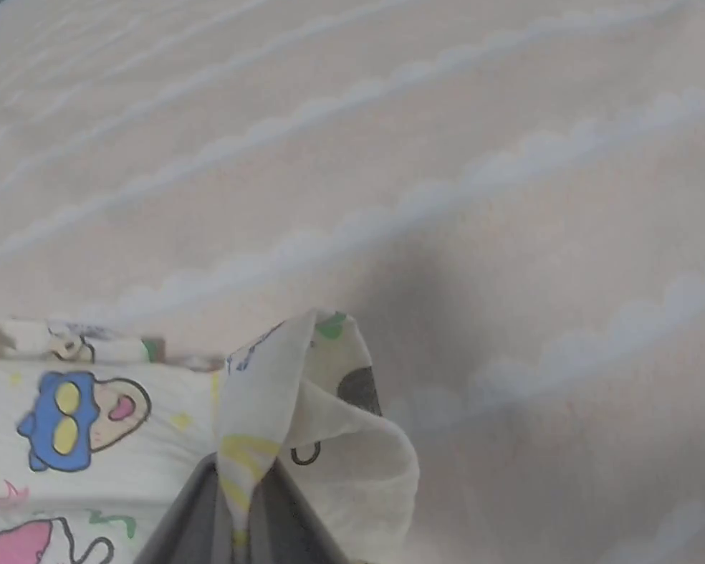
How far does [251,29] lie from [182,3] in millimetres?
121

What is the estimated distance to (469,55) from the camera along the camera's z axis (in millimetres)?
190

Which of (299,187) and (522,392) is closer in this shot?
(522,392)

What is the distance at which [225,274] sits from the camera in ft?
0.528

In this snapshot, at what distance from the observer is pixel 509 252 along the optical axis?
0.488 feet

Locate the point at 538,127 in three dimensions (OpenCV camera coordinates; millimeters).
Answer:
(90, -69, 166)

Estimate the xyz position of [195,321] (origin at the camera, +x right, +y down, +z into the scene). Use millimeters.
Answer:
(-69, 18, 154)

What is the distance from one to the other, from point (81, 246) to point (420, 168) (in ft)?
0.628

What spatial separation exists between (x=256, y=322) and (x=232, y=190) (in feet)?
0.235

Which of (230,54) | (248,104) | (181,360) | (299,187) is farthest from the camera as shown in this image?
(230,54)

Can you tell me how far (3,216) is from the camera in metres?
0.199

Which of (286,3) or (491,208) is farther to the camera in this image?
(286,3)

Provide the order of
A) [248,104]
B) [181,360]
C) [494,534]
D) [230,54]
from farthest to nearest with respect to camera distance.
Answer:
[230,54] > [248,104] > [181,360] > [494,534]

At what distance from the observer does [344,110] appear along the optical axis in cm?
18.7

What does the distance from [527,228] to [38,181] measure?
0.314 metres

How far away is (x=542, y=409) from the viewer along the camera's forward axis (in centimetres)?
12.8

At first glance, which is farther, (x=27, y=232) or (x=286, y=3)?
(x=286, y=3)

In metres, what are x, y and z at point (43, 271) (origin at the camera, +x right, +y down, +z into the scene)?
(-0.187, -0.004, 0.174)

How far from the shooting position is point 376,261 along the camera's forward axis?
15.5 cm

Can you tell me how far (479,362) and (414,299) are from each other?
3.3 centimetres

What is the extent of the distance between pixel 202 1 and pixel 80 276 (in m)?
0.273

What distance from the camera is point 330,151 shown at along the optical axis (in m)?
0.178

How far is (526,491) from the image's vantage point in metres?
0.118
